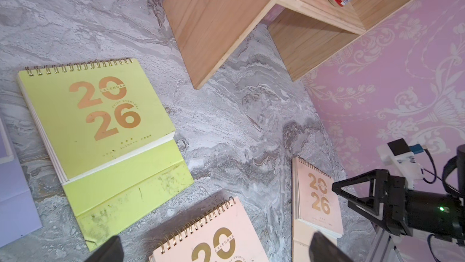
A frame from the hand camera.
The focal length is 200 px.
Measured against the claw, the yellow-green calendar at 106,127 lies left.
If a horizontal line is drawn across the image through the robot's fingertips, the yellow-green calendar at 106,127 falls above it.
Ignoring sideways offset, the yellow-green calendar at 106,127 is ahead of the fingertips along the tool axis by 7 in.
